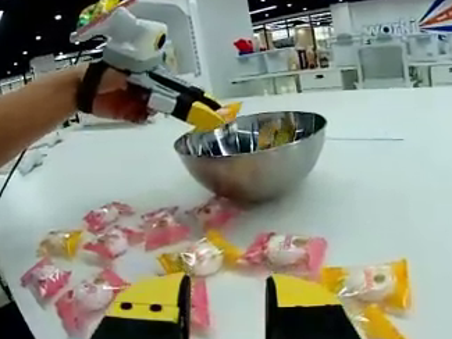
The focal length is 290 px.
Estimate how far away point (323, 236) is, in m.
0.272
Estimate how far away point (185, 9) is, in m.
1.287
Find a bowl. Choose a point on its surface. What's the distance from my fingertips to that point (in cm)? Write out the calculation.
Where the fingertips would meet: pixel (251, 256), depth ≈ 12.8 cm
Bowl: pixel (249, 166), depth ≈ 29.8 cm
Forward = object depth - fingertip depth = 29.8 - 12.8 = 17.0 cm
Right of the fingertips ≈ 1.2 cm
Down from the fingertips ≈ -2.5 cm
Straight-line distance = sqrt(forward^2 + right^2 + down^2) = sqrt(17.0^2 + 1.2^2 + (-2.5)^2) = 17.2 cm
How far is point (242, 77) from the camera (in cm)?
314.0
